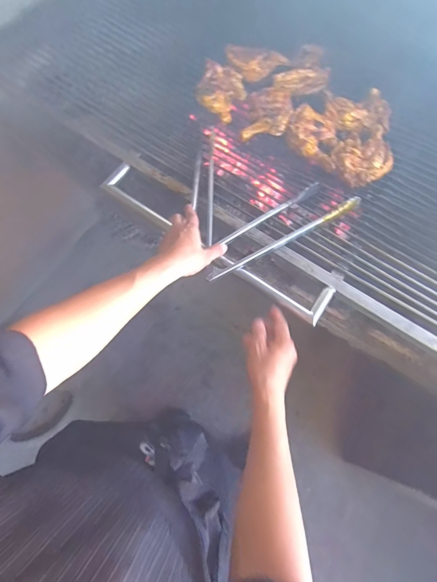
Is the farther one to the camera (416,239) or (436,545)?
(436,545)

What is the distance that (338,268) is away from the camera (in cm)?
63.1

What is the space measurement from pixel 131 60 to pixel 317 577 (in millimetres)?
1885

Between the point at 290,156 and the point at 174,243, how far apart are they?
0.446 meters

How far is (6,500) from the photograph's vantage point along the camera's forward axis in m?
0.257

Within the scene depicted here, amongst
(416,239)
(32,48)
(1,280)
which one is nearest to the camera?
(416,239)

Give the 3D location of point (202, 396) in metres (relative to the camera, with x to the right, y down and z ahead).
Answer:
(-0.071, 0.472, 1.458)

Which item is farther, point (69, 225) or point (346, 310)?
point (69, 225)

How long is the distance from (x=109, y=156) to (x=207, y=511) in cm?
78.8

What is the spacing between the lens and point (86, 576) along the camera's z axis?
0.690ft

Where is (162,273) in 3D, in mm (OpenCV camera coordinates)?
(-86, -27, 496)

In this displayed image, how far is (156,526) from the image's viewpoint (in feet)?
1.019

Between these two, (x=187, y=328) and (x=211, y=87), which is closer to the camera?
(x=211, y=87)

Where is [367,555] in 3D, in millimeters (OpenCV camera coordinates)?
(556, 988, 1218)

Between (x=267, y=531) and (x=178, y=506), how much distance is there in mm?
116

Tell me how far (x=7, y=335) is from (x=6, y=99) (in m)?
0.943

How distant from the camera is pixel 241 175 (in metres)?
0.847

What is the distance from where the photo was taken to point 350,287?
0.622 m

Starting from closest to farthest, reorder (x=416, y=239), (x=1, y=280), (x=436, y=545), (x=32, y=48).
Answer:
(x=416, y=239) < (x=32, y=48) < (x=436, y=545) < (x=1, y=280)

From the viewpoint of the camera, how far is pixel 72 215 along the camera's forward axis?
1590 mm

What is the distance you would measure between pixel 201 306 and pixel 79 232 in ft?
2.411

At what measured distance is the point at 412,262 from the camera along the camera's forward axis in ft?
2.334

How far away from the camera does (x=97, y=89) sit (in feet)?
3.190
